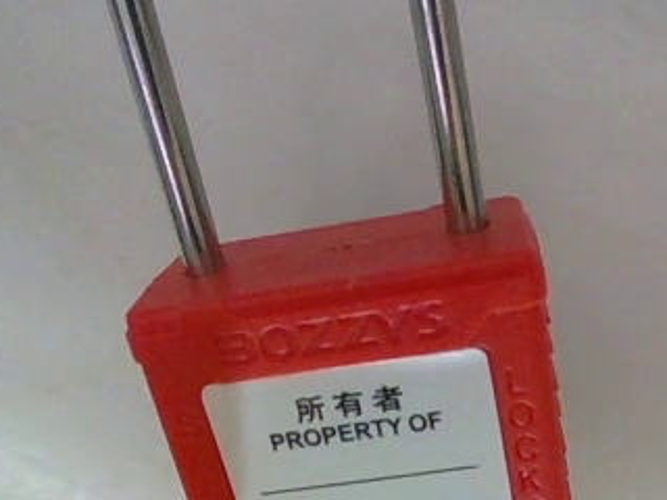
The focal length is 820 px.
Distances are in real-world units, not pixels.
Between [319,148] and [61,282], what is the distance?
1.83 inches

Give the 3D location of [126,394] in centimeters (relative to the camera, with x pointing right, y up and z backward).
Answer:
(-3.3, -2.3, -13.3)

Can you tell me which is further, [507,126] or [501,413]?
[507,126]

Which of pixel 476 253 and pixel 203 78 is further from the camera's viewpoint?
pixel 203 78

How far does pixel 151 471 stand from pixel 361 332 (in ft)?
0.246

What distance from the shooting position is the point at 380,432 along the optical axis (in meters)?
0.076

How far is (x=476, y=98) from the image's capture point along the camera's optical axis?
0.404ft

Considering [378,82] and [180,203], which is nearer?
[180,203]

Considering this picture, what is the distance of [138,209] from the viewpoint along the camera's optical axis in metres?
0.131

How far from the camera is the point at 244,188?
0.422 feet

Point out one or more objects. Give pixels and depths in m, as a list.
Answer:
- red padlock [361,444]: 0.076 m

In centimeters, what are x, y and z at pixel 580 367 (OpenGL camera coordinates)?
(3.8, -1.8, -12.4)

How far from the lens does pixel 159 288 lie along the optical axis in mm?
81

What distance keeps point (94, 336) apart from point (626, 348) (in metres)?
0.084

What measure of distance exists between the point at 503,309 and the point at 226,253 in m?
0.031

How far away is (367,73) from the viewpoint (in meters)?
0.125

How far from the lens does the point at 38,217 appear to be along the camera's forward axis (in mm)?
133

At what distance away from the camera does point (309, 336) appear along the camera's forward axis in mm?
74
